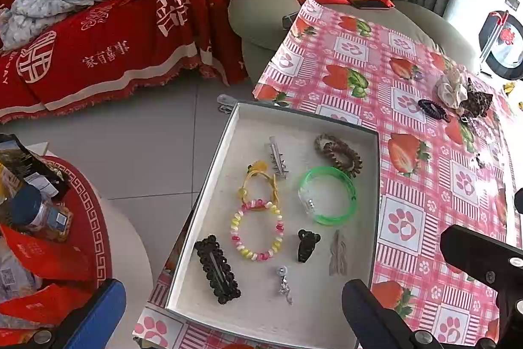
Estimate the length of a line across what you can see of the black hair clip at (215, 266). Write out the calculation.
True span ~ 7.7 cm
Edge pixels: (203, 239), (230, 299)
Span in the image = sqrt((230 - 203)**2 + (299 - 239)**2) = 66 px
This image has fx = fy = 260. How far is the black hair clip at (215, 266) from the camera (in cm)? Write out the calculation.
Distance from the camera = focal length * true span / span in the image = 260 * 7.7 / 66 = 30.3 cm
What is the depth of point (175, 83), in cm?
114.7
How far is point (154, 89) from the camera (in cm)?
114.3
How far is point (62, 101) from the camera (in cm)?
101.9
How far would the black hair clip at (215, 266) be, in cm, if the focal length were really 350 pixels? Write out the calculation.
Distance from the camera = focal length * true span / span in the image = 350 * 7.7 / 66 = 40.8 cm
